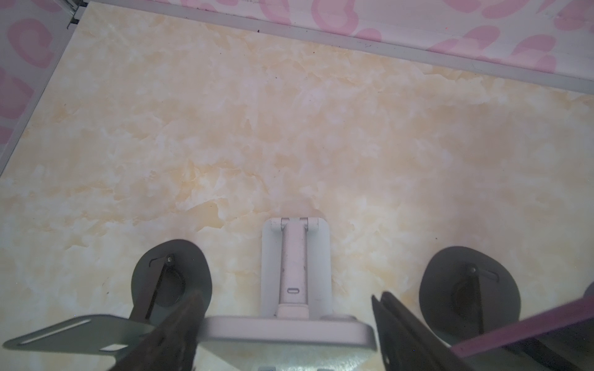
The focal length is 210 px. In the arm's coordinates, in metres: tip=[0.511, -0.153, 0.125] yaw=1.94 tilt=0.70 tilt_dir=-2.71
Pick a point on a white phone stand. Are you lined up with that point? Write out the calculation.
White phone stand: pixel (295, 257)
Where the gripper would land, going straight down: (287, 305)
Gap right in the picture: about 0.003 m
Gap up in the picture: about 0.014 m
Picture right, in the arm's axes = (cos(yaw), sin(yaw)) = (cos(1.94), sin(1.94)) = (-0.361, 0.933)
Picture up, in the arm's axes = (-sin(yaw), cos(yaw)) = (-0.933, -0.361)
Move = gap right * picture right + gap up * picture up = 0.003 * (-0.361, 0.933) + 0.014 * (-0.933, -0.361) = (-0.014, -0.002) m
New position = tip + move = (0.511, -0.153) + (-0.014, -0.002) = (0.497, -0.155) m
Distance to move = sqrt((-0.014)^2 + (-0.002)^2) = 0.014 m
Lined up (within 0.02 m)? 0.014 < 0.02, so yes
